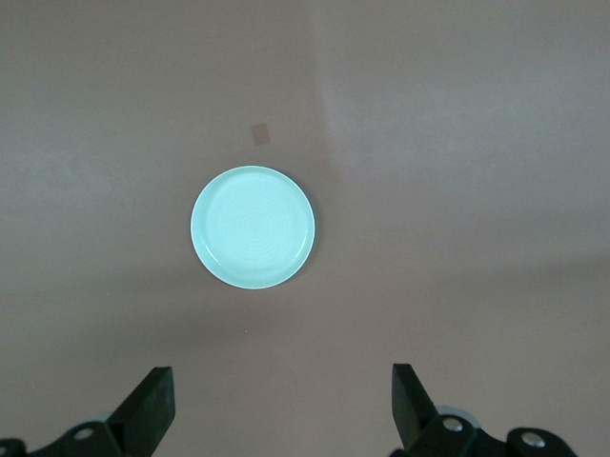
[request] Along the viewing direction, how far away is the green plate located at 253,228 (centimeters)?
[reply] approximately 56.3 centimeters
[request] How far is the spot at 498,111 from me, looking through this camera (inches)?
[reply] approximately 21.6 inches
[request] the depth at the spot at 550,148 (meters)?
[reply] approximately 0.556 meters
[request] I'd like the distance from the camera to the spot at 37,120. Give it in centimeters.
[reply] approximately 54.3 centimeters
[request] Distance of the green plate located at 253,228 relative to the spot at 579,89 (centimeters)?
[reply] approximately 53.1 centimeters
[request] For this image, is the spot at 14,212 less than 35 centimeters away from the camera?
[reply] no
